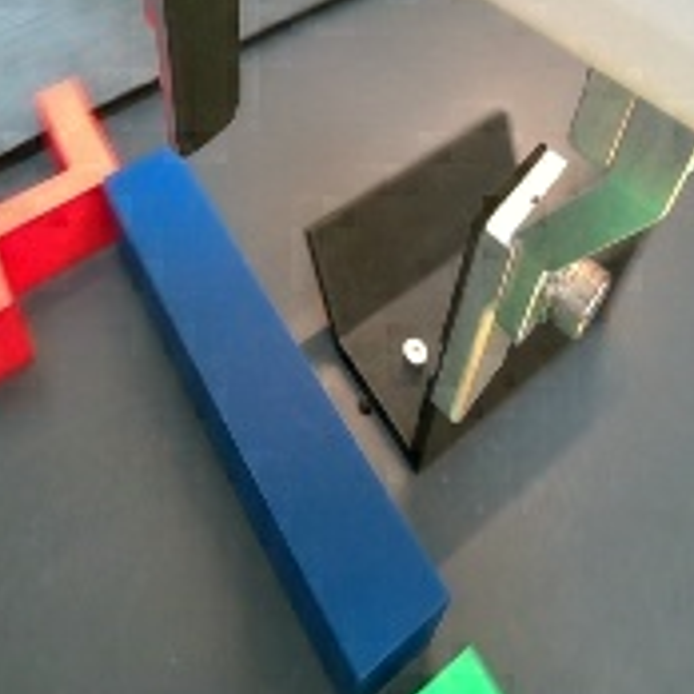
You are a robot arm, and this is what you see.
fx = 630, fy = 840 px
Q1. What depth does the camera see the spot at pixel 460,668 at?
A1. 7.6 inches

Q2. Tell me the distance from the viewpoint to the spot at pixel 153,676.
A2. 8.5 inches

Q3. Estimate depth: the spot at pixel 380,145.
A3. 14.1 inches

Q4. Depth check: is the spot at pixel 524,612 in front of the spot at pixel 65,289 from the camera's point of view?
A4. yep

Q5. What's the camera depth reading for the spot at pixel 125,217?
A5. 10.5 inches

Q6. How long would a straight line from the spot at pixel 524,612 to the spot at pixel 125,648 be?
A6. 5.9 inches

